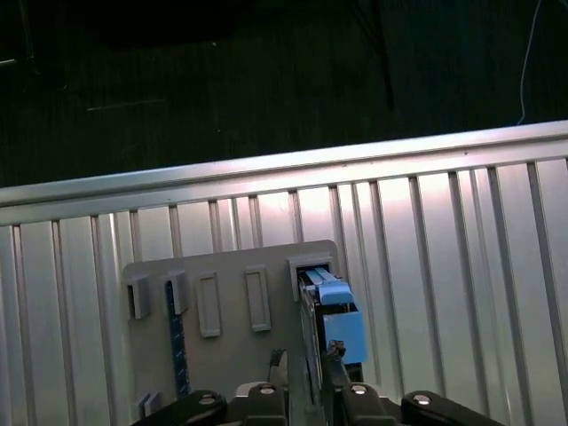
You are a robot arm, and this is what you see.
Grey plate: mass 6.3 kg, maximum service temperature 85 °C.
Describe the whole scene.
A grey plate with several raised holders lies on a ridged, silvery metal surface. Black gripper fingers reach in from the bottom edge near a light blue part and a thin dark blue strip. Beyond the metal edge, the background is very dark.
How far off is the point at [122, 272] from whoever took this picture, in inches?
about 13.2 inches
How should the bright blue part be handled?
Grip it gently by its sides and pull it straight out of its holder without twisting.
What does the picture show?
A robot gripper is reaching toward a grey plate with raised holders, which sits on a ridged metal surface and has a blue part in one of its holders.
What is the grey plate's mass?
6.3 kg
Next: the point seen at [337, 323] or the plate seen at [231, 265], which is closer to the camera?
the point seen at [337, 323]
Please give distance of the point seen at [337, 323] from the plate seen at [231, 265]. Answer in inches.
about 6.6 inches
Which is closer to the camera if you compare the point at [407, 274] and the point at [378, 78]?
the point at [407, 274]
